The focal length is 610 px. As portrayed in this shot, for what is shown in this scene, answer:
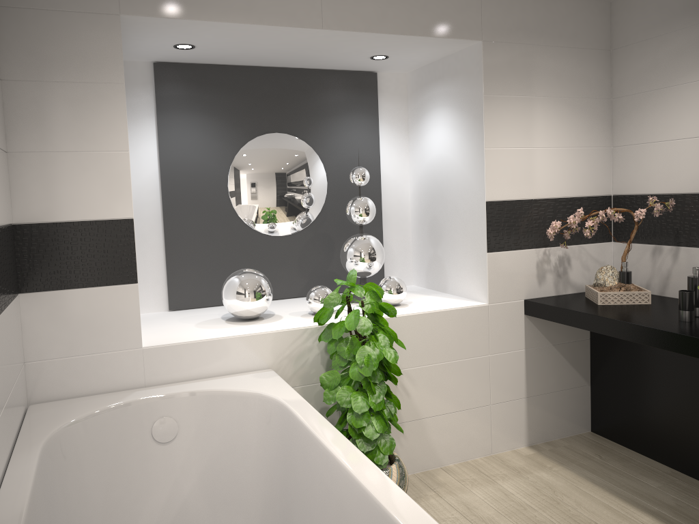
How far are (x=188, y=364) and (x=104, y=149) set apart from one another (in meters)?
0.99

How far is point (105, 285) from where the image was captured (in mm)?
2532

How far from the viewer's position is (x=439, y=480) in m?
3.08

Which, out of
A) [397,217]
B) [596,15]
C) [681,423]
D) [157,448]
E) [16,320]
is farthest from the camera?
[397,217]

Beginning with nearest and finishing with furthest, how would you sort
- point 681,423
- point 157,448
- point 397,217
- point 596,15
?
1. point 157,448
2. point 681,423
3. point 596,15
4. point 397,217

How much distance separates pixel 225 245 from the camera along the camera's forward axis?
354 cm

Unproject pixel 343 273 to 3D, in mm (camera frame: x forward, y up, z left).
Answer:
(3832, -202, 41)

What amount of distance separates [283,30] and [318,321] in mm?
1362

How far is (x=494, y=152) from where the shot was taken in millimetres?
3245

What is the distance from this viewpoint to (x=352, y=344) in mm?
2633

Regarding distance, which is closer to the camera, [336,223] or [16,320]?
[16,320]

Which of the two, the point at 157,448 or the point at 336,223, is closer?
the point at 157,448

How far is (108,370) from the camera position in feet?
8.39

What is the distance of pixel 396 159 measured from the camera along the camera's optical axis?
3964 mm

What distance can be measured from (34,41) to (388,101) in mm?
2146

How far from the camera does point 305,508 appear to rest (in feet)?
6.76

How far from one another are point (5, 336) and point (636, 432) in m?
3.09

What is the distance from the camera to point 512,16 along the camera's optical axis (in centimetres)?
324

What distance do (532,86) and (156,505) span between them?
2766 millimetres

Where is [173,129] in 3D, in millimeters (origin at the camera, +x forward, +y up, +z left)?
(3389, 629, 988)

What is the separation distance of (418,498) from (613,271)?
1.56m

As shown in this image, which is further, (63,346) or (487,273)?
(487,273)

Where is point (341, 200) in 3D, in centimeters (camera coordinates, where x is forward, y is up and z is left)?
(380, 26, 5)
